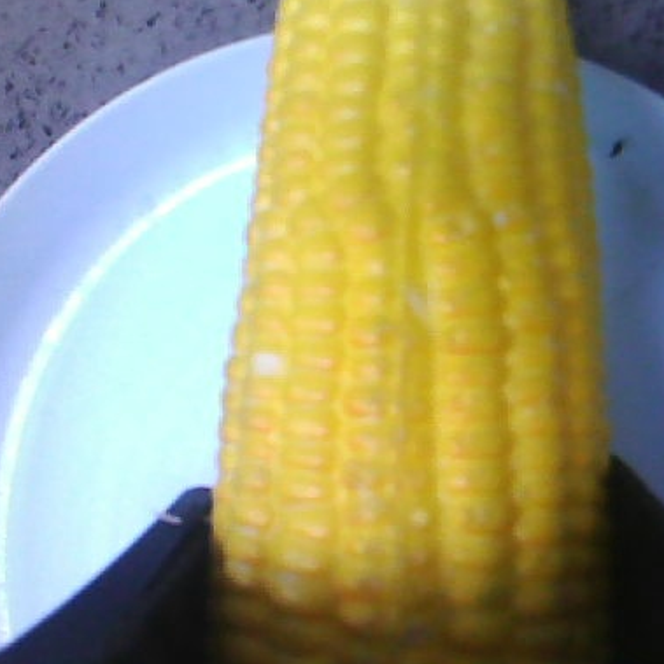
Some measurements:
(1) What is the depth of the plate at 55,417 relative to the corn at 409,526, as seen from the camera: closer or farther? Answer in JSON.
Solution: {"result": "farther"}
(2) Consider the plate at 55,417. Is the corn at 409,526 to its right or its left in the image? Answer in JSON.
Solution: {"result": "right"}
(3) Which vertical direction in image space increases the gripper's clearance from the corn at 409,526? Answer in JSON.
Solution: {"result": "down"}
